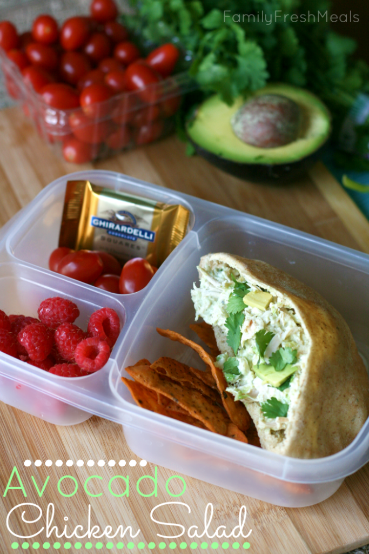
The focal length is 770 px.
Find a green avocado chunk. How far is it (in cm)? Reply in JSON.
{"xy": [273, 374], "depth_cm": 34.6}
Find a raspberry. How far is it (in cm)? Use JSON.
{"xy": [58, 311], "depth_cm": 37.2}
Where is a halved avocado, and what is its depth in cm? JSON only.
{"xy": [254, 157], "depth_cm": 46.2}
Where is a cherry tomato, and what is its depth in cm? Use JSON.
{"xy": [81, 266], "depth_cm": 40.4}
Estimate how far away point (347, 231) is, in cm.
46.6
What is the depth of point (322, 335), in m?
0.350
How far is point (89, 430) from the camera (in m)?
0.380
